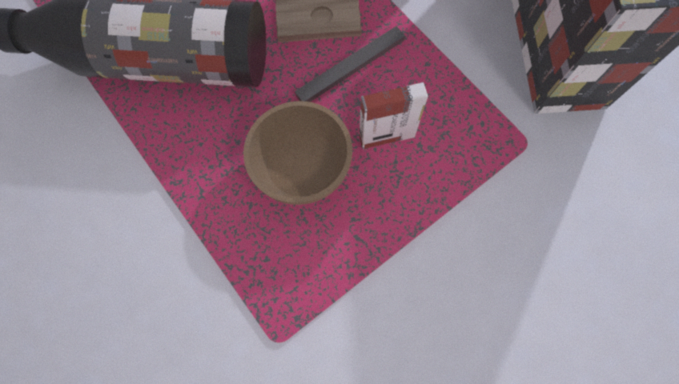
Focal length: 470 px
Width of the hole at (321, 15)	1.7 cm
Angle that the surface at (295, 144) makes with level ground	0°
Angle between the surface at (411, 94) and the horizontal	2°
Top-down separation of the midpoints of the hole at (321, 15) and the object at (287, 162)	11.7 cm
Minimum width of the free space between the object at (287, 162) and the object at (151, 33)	2.5 cm
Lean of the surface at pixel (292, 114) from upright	14°
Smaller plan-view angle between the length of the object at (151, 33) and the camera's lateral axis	5°
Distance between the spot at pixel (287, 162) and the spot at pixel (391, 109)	8.4 cm
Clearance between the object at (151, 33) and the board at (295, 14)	0.8 cm
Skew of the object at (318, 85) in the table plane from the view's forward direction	58°
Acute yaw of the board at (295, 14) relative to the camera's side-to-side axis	4°
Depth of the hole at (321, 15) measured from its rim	0.3 cm
